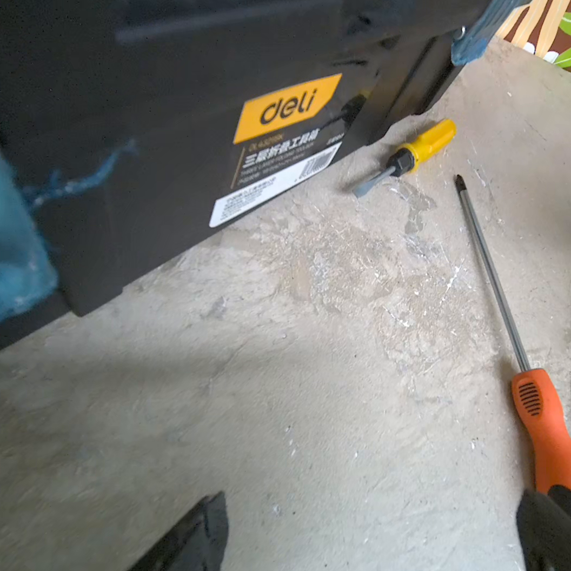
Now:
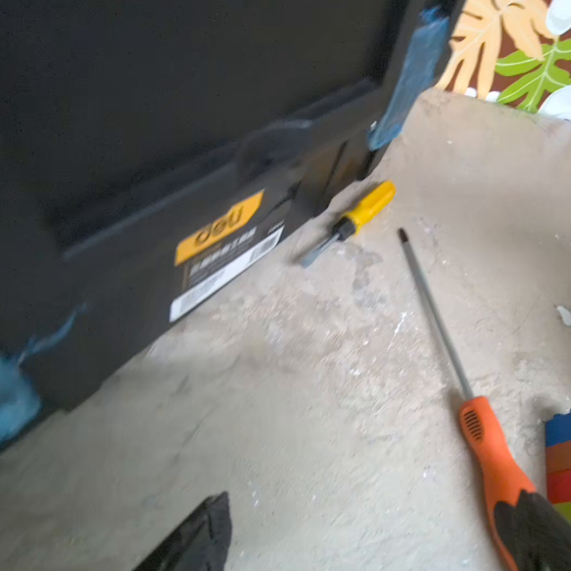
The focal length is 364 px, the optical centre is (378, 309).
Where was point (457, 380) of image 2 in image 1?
[511, 348]
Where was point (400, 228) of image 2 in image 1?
[457, 176]
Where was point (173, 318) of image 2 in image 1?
[212, 223]
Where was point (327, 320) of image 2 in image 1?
[377, 261]
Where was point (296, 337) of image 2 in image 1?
[343, 274]
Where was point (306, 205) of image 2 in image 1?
[364, 127]
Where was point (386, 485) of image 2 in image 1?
[433, 452]
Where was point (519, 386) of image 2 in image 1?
[570, 365]
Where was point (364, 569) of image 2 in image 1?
[406, 541]
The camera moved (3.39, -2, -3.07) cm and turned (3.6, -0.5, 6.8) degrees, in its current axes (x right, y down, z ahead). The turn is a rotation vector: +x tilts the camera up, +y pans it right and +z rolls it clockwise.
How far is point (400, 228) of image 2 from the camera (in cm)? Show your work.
In image 1: (457, 176)
Lens distortion: small, but non-square pixels can throw off triangulation
Depth ≈ 31.9 cm
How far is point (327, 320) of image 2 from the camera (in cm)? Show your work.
In image 1: (377, 261)
Lens distortion: small
Without the rotation = (377, 261) rotated by (-3.6, 0.5, -6.8) degrees = (376, 284)
Parallax in x = 376 − 327 = 49 px
Pixels from centre = 376 − 378 = -2 px
Depth = (focal length × move right − pixels from centre × move ahead) ÷ parallax = (364 × 3.39 − (-2) × (-3.07)) ÷ 49 = (1233.96 − 6.14) ÷ 49 = 1227.82 ÷ 49 = 25.1 cm
